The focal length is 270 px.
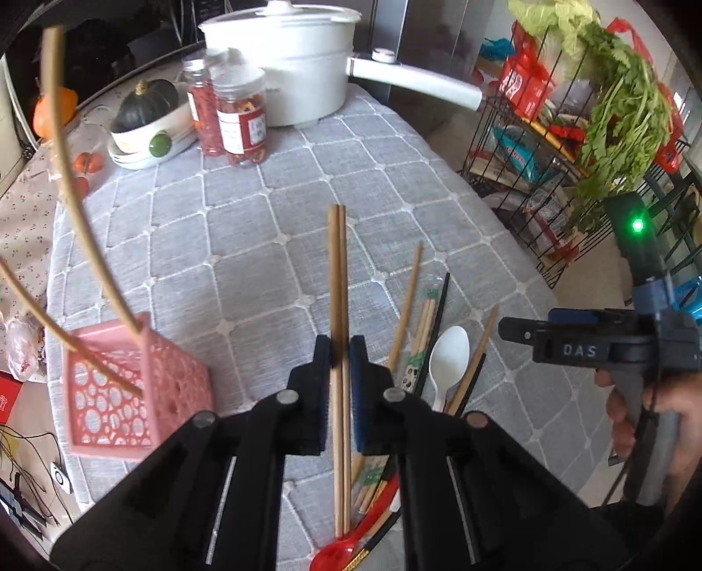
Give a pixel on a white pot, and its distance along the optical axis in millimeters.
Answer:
[281, 57], 243 millimeters

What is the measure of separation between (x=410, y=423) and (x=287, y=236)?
226 mm

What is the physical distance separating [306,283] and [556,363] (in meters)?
0.208

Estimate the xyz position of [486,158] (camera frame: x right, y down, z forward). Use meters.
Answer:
(0.294, -0.234, 0.442)

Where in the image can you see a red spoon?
[338,553]

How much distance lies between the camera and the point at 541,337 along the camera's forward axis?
0.407 feet

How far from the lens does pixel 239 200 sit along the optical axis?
0.283 m

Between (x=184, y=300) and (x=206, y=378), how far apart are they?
0.257ft

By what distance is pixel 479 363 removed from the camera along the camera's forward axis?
0.692ft

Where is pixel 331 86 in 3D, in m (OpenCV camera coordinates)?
(-0.011, -0.273, 0.319)

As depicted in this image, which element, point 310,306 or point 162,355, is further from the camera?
point 310,306

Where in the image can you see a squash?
[144, 108]

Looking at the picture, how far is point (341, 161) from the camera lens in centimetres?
32.7

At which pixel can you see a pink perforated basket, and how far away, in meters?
(127, 390), 0.133 meters

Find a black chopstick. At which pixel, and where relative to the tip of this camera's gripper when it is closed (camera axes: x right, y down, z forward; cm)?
(439, 314), offset (9.3, 0.0, 10.5)

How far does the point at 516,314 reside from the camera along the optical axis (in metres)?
0.236

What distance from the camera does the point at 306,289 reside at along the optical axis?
0.785 feet

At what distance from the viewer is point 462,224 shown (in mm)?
292

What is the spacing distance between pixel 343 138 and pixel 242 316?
0.281m

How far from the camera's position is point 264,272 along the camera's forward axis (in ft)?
0.799

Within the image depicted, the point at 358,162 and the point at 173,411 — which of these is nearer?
the point at 173,411

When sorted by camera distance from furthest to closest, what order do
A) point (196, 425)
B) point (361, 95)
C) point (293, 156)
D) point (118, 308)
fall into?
point (361, 95), point (293, 156), point (118, 308), point (196, 425)

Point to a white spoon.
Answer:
[447,359]
